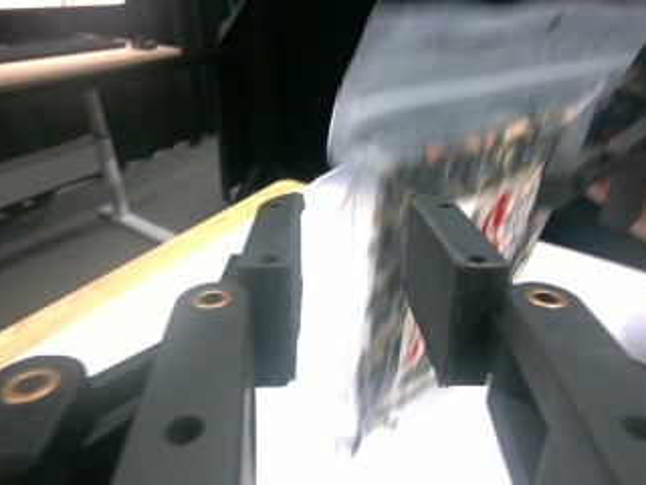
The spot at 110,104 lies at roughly 227 cm from the camera.
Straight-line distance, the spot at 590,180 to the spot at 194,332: 24 cm.
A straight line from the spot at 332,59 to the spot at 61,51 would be 82 cm long.
